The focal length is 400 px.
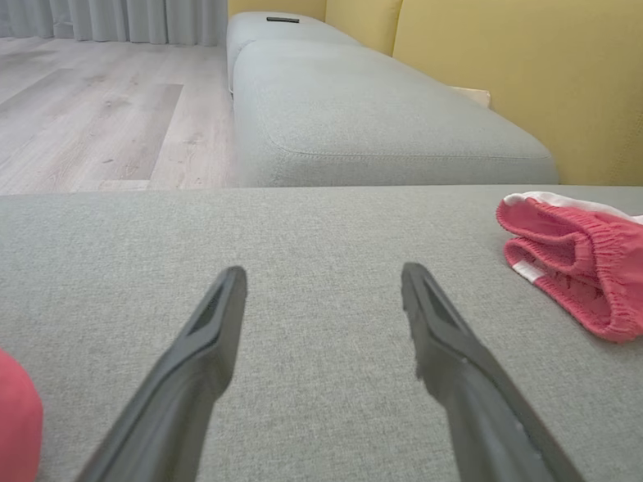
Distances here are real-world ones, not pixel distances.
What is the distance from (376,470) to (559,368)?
12.8 centimetres

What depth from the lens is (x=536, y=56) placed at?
0.841m

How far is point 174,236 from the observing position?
315 millimetres

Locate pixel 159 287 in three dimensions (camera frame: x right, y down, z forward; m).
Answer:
(-0.106, 0.030, 0.260)

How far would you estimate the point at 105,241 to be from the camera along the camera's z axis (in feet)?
0.995

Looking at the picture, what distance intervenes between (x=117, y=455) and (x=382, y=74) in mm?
1104

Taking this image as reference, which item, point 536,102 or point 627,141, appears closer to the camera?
point 627,141

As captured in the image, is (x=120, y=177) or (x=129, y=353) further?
(x=120, y=177)

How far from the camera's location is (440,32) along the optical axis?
123.2 cm

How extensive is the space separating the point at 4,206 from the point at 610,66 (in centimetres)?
89.2

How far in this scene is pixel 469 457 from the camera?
0.067 m

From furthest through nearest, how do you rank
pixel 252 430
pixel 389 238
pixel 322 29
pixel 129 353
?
pixel 322 29
pixel 389 238
pixel 129 353
pixel 252 430

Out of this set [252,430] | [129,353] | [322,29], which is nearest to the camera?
[252,430]

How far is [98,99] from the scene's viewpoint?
1.870 meters

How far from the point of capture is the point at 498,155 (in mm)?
695

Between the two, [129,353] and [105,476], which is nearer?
[105,476]

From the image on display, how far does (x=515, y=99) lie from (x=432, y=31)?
0.528 metres

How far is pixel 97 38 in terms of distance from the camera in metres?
3.191

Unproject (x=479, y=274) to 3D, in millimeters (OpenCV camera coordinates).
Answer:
(117, 25, 296)

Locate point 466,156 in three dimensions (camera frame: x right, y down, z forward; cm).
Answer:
(24.5, -14.3, 67.7)

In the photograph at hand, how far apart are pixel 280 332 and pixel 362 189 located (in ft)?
0.830

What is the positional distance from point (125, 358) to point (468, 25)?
120.3 cm

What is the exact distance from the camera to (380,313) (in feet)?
0.833
